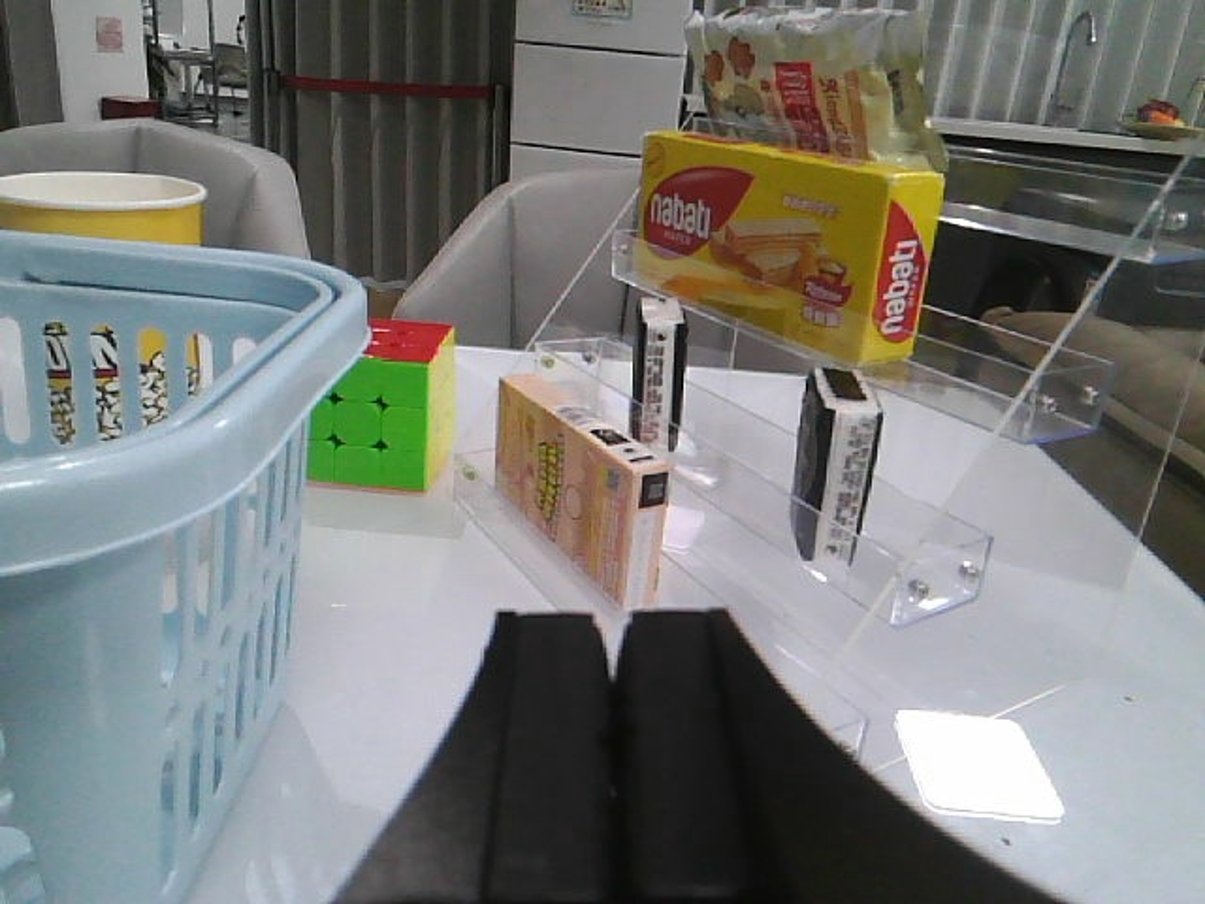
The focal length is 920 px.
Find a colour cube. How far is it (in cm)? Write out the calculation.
Pixel: (385, 402)
Edges: (377, 488), (391, 321)
Size in the image = √((391 − 377)² + (488 − 321)²) = 168 px
Actual size ≈ 11.5 cm
Depth = focal length × actual size / size in the image = 920 × 11.5 / 168 = 63.0 cm
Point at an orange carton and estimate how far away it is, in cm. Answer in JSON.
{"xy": [575, 483], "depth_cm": 50.4}
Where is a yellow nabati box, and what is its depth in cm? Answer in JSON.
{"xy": [780, 234], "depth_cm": 46.8}
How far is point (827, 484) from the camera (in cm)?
39.1
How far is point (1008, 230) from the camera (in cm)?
42.5
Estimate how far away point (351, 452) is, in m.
0.595
